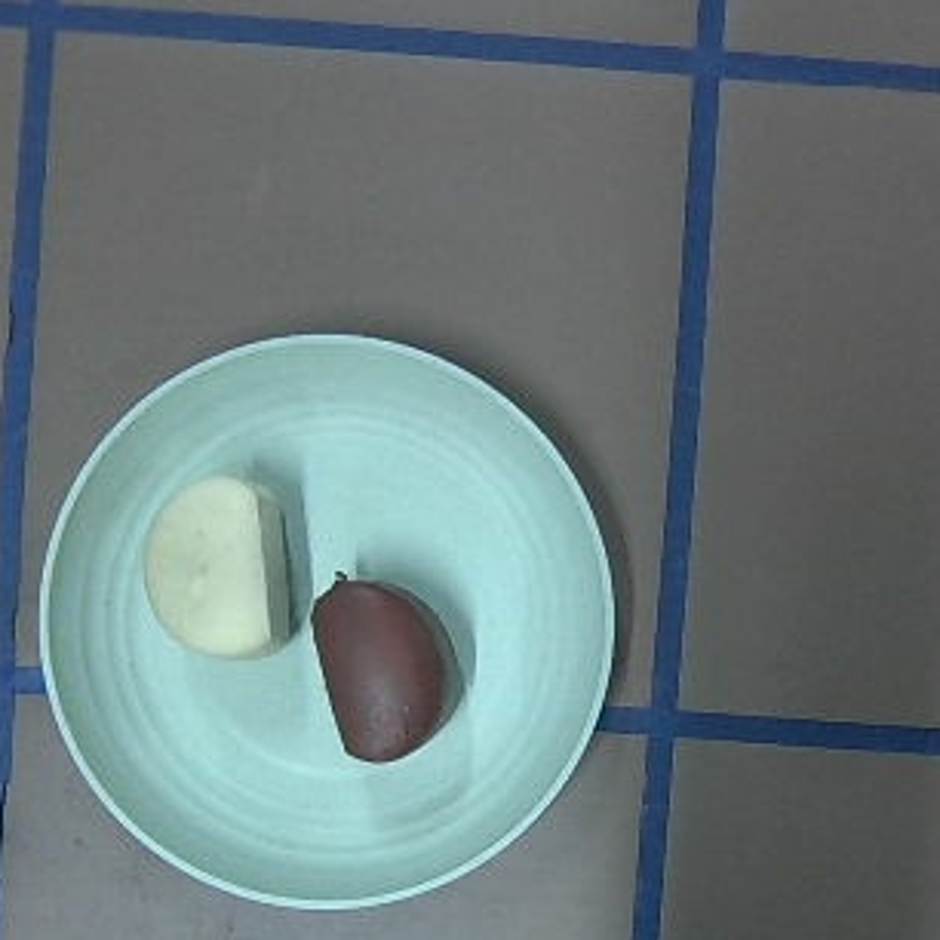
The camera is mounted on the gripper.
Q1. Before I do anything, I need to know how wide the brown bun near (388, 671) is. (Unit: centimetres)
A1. About 4.2 cm.

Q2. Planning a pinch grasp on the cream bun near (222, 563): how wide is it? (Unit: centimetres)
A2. Looks like 4.8 cm.

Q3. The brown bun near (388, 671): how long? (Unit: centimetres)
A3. Probably 6.2 cm.

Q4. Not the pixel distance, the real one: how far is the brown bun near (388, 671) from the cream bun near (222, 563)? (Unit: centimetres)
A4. Around 6.7 cm, point to point.

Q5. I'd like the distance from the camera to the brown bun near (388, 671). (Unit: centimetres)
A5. Maybe 47.8 cm.

